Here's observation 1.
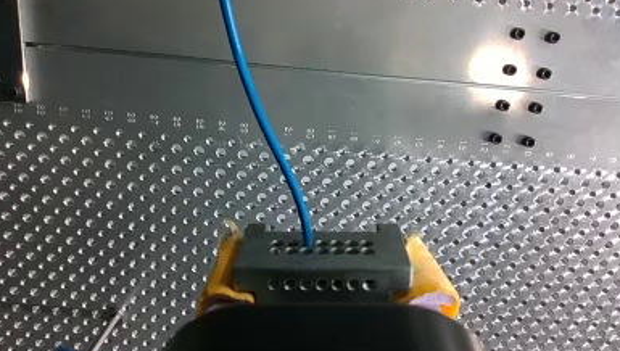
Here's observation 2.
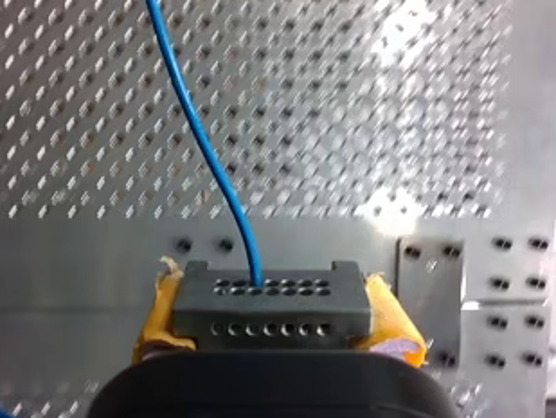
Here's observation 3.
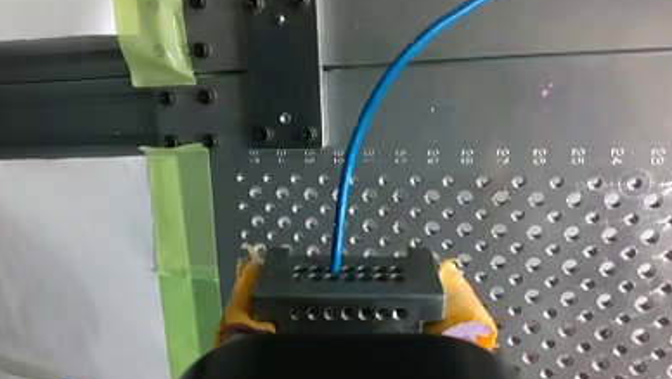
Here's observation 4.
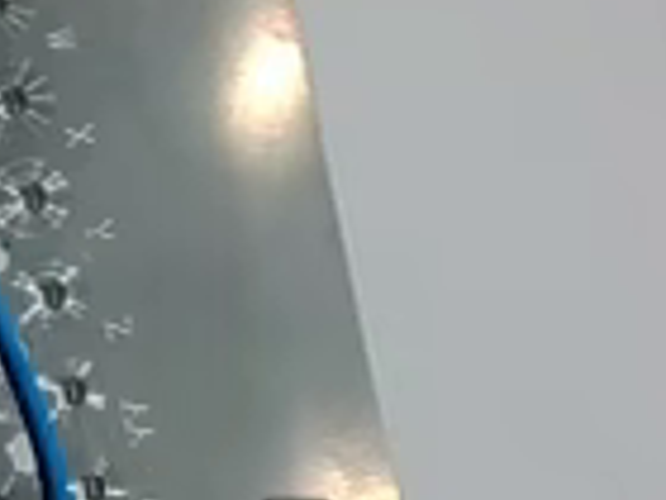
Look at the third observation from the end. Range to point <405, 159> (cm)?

40.9 cm

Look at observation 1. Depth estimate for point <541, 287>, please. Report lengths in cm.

48.4 cm

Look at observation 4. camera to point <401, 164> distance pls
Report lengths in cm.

31.1 cm

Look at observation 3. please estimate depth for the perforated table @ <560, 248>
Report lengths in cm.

30.5 cm

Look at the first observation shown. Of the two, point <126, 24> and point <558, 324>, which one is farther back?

point <558, 324>

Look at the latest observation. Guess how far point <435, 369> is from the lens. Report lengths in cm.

30.6 cm

